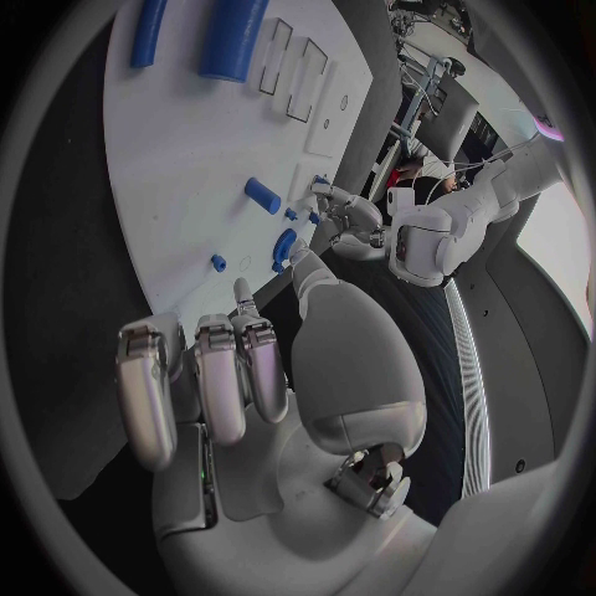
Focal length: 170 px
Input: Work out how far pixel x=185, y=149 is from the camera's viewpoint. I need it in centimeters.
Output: The depth is 8.6 centimeters.
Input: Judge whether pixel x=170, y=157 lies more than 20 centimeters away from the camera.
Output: no
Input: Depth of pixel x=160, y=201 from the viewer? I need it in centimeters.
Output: The camera is 8.9 centimeters from pixel x=160, y=201.
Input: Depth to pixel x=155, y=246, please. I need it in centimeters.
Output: 10.2 centimeters.
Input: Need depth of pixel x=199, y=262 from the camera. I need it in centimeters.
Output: Estimated at 15.4 centimeters.
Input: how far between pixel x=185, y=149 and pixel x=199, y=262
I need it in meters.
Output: Close to 0.090 meters.
